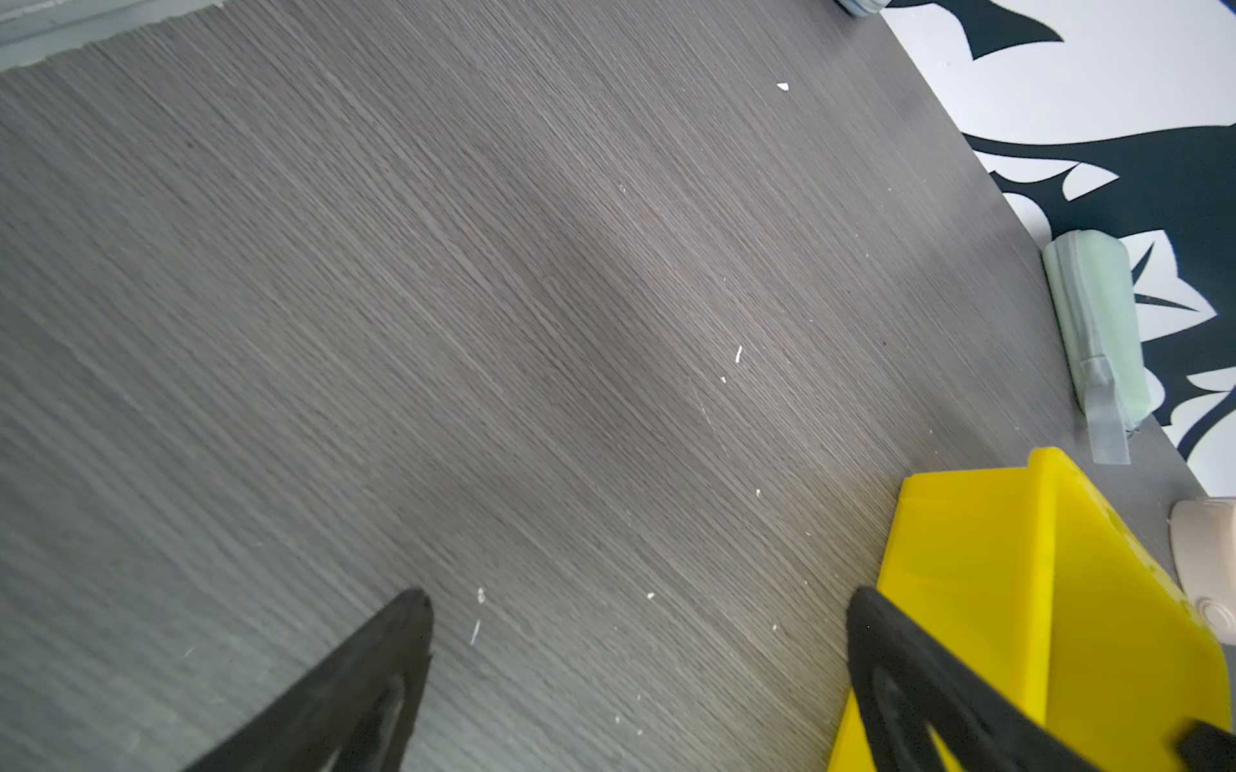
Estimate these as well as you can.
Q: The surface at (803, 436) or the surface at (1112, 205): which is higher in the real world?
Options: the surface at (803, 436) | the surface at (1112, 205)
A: the surface at (1112, 205)
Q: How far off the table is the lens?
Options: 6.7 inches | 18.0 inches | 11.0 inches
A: 6.7 inches
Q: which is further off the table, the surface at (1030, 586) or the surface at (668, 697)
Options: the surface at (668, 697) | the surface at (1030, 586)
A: the surface at (1030, 586)
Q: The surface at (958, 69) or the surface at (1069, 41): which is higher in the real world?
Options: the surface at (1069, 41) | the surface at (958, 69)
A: the surface at (1069, 41)
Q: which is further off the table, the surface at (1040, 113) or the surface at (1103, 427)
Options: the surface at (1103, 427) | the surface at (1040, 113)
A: the surface at (1040, 113)
